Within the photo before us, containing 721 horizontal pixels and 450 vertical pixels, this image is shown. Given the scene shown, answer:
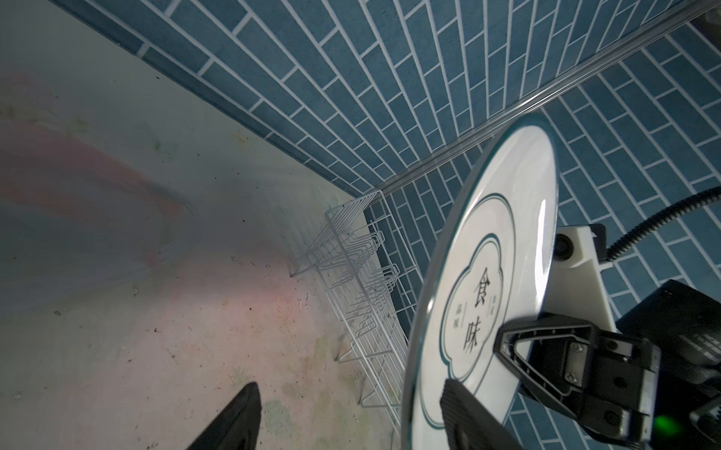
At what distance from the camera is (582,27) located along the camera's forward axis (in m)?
0.53

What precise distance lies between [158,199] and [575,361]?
0.39m

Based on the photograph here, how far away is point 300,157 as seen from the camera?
1.984 ft

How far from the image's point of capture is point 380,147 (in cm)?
66.6

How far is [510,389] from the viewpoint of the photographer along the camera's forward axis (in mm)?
177

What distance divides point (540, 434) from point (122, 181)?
0.88 meters

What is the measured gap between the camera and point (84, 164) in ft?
0.74

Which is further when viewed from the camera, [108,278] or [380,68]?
[380,68]

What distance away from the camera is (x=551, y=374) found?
0.575ft

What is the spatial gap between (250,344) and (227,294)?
0.06 metres

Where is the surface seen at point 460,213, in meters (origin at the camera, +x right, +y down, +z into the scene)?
(0.039, -0.011, 0.090)

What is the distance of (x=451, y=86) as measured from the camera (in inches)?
21.84

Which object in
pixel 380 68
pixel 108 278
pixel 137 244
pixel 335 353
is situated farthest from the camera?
pixel 380 68

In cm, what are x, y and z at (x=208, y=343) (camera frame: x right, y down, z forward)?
(-14.4, 9.2, 25.6)

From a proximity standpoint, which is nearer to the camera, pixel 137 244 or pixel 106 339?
pixel 106 339

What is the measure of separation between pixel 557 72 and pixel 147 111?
0.85 metres

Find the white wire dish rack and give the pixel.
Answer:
(359,296)

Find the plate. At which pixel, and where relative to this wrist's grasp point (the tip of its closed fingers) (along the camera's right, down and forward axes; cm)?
(487,273), offset (7.5, -3.7, 4.2)

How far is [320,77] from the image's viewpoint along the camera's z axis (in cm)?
44.1
